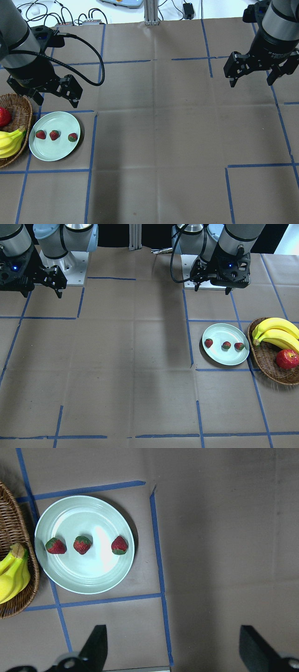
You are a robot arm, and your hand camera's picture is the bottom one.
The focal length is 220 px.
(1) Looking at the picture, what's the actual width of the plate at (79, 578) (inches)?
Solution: 7.7 in
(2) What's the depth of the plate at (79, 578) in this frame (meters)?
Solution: 0.458 m
